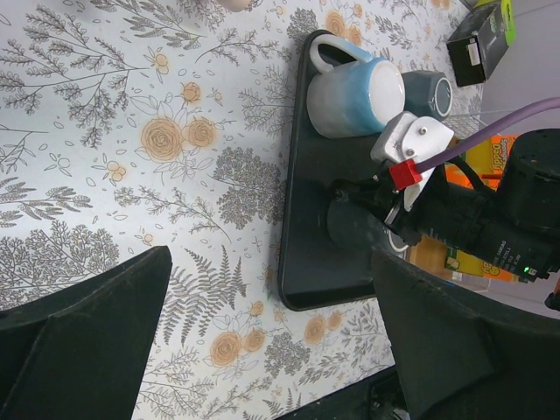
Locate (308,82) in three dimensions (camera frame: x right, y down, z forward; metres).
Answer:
(0.044, -0.162, 0.425)

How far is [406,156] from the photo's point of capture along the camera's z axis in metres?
0.258

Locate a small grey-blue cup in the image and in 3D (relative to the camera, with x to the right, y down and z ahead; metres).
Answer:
[430, 92], at (0.188, -0.145, 0.408)

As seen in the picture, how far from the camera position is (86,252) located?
287 mm

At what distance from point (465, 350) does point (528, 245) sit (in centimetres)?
24.8

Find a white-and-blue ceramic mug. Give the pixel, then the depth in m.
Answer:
(353,96), 0.374 m

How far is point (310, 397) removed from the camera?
0.487 meters

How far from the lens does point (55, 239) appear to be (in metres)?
0.272

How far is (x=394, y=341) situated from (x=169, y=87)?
0.959 ft

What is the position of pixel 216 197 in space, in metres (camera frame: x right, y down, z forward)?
(-0.060, -0.017, 0.362)

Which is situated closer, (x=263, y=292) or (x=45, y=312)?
(x=45, y=312)

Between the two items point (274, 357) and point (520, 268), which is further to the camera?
point (274, 357)

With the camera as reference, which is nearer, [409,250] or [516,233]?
[516,233]

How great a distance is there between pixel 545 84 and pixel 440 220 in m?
0.638

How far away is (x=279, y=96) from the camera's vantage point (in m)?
0.402

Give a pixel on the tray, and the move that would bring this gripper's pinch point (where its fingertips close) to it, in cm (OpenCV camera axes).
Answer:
(302, 175), offset (3.8, -6.6, 28.4)

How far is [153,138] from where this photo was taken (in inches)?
12.37

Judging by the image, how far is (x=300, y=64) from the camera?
0.396 metres

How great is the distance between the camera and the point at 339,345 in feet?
1.701
